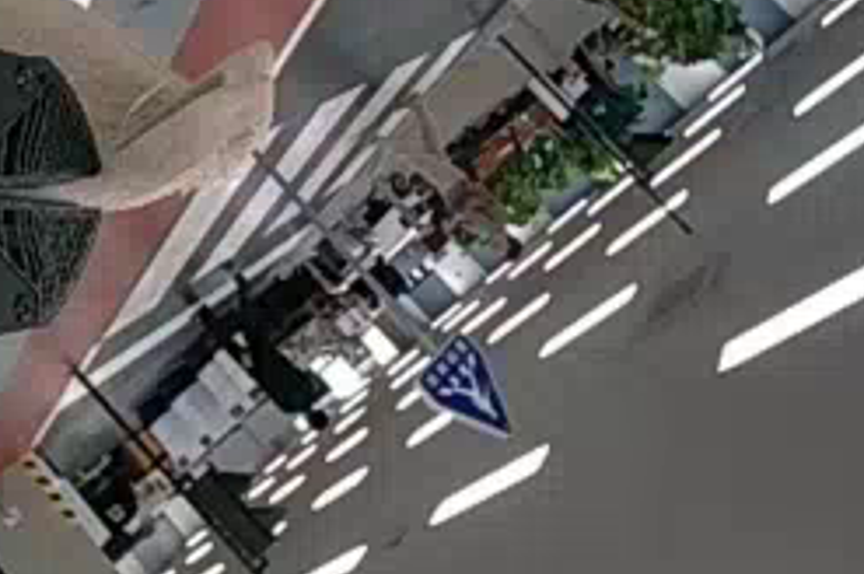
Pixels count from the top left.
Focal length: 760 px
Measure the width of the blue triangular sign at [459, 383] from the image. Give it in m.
0.399

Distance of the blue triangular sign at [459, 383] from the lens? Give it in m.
3.511

